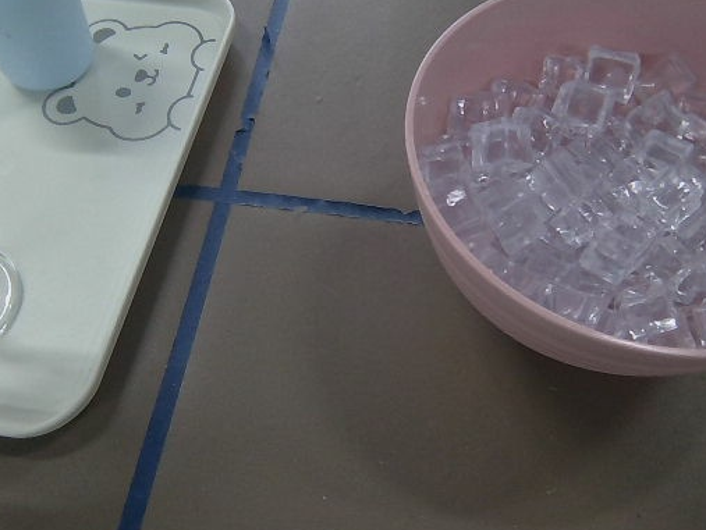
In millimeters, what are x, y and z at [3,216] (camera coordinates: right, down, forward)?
(-195, -27, 367)

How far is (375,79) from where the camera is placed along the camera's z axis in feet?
1.373

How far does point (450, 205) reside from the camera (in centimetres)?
28.6

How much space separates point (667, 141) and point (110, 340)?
0.947 ft

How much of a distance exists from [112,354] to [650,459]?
0.265 metres

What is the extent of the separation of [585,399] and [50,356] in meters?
0.265

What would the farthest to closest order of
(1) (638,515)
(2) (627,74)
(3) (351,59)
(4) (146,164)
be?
(3) (351,59) → (4) (146,164) → (2) (627,74) → (1) (638,515)

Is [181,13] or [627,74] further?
[181,13]

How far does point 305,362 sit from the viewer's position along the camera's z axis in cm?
32.3

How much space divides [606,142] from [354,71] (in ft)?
0.568

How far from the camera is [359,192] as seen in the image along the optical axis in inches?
14.74

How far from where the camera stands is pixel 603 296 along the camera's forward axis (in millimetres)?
278

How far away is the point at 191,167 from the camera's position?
38.5 centimetres

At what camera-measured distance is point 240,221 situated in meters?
0.366

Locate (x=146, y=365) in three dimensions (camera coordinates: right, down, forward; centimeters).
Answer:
(-10.2, 5.0, 32.3)

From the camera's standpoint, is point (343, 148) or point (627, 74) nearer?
point (627, 74)

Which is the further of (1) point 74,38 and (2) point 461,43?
(1) point 74,38

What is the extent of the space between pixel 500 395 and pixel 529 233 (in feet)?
0.268

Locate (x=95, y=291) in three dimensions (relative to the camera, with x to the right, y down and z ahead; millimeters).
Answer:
(-135, 14, 342)

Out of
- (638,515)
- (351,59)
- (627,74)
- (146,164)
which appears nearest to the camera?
(638,515)

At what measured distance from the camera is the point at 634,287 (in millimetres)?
283

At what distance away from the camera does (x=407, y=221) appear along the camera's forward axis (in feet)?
1.195

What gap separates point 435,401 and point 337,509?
69 mm
